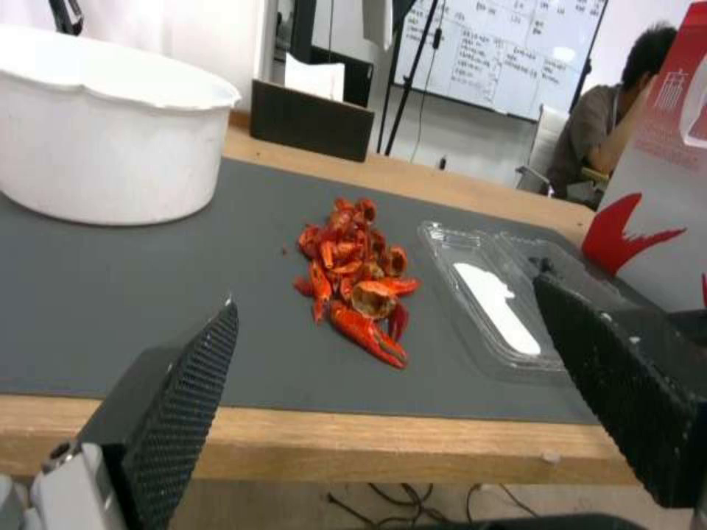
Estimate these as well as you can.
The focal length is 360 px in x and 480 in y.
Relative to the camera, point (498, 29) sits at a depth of 2561 millimeters.
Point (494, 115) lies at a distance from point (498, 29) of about 575 millimeters.
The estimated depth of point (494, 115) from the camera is 3010 millimeters.
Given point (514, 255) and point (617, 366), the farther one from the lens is point (514, 255).
